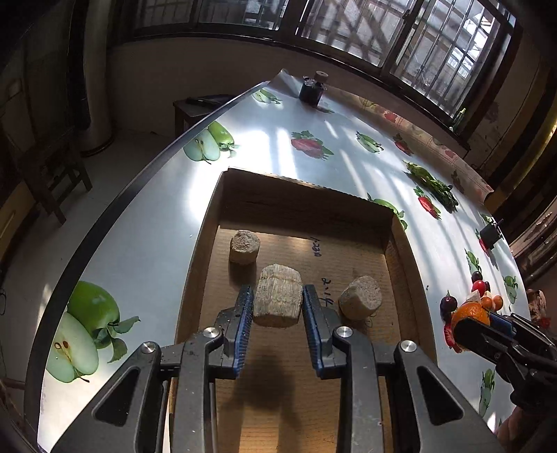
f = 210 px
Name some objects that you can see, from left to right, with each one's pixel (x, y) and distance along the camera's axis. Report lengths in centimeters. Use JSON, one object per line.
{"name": "wooden stool", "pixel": [190, 110], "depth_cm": 83.6}
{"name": "black plastic part", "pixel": [227, 361], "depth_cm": 6.3}
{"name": "black cylindrical container", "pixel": [312, 90], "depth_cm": 44.5}
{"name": "black plastic part", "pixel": [328, 362], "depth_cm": 6.3}
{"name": "cardboard box", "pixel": [333, 238], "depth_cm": 22.0}
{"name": "green vegetable bunch", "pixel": [442, 192], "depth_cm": 38.1}

